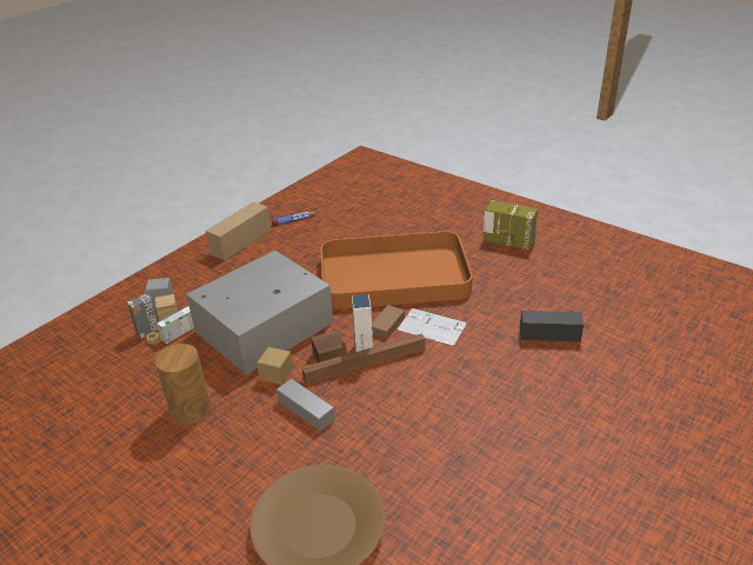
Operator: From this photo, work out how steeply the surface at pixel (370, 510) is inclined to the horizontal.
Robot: 21°
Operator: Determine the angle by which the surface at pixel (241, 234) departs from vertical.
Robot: 0°
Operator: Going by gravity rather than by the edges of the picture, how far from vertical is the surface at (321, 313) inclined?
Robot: 0°
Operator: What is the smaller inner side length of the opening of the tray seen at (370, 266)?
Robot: 0.144 m
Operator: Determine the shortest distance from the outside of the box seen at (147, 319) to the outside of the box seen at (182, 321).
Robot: 0.023 m
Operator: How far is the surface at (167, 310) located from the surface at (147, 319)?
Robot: 0.036 m
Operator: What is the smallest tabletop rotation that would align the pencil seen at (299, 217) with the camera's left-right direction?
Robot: 24°
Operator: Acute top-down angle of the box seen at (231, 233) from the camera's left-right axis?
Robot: 55°
